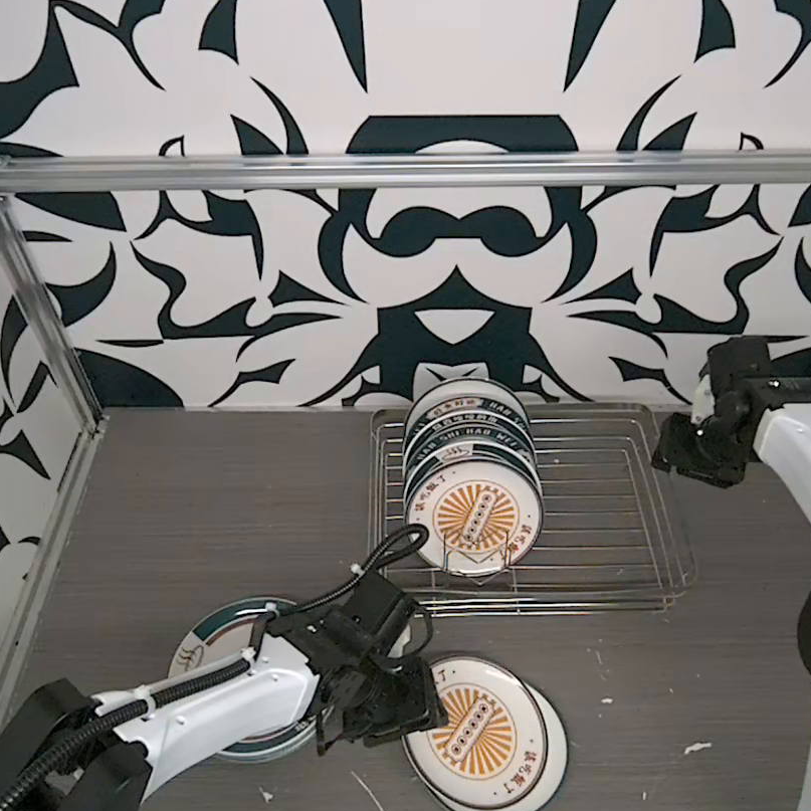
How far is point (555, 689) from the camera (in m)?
0.93
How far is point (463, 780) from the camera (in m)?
0.84
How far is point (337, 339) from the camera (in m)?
1.17
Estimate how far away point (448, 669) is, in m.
0.91
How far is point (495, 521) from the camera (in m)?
0.99
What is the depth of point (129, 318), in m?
1.14
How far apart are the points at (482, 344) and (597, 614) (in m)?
0.45
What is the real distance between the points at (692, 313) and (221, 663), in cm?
89.7
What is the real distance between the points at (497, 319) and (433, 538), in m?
0.36
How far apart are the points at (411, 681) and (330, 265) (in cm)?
60.3
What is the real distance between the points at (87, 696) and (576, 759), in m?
0.58
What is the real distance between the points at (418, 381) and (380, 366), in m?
0.07
